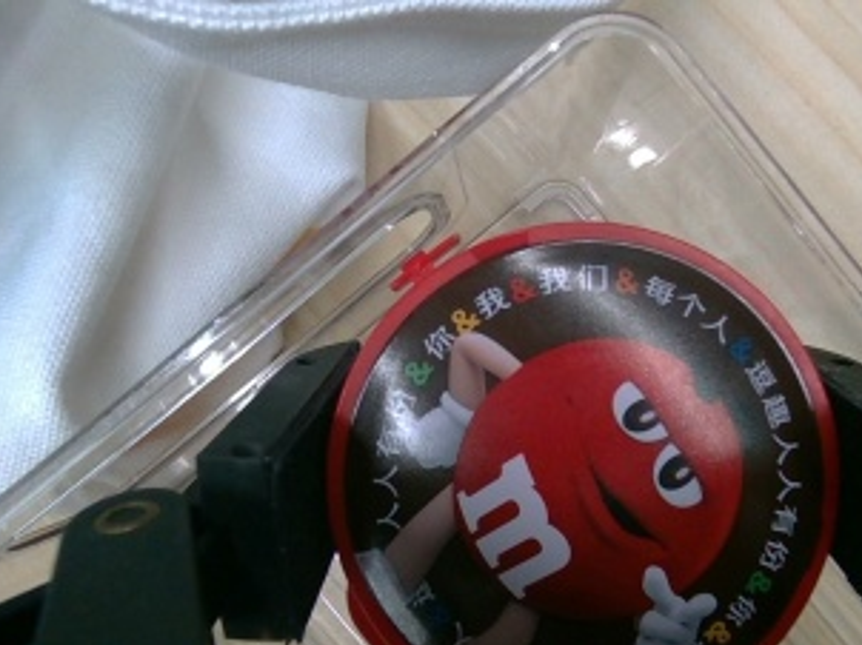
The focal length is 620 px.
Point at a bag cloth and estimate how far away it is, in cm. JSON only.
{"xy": [81, 244], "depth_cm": 9.5}
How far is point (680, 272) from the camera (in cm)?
7.3
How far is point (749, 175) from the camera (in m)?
0.16
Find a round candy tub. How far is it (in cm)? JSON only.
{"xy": [580, 463], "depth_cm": 7.3}
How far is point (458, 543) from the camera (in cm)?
7.4
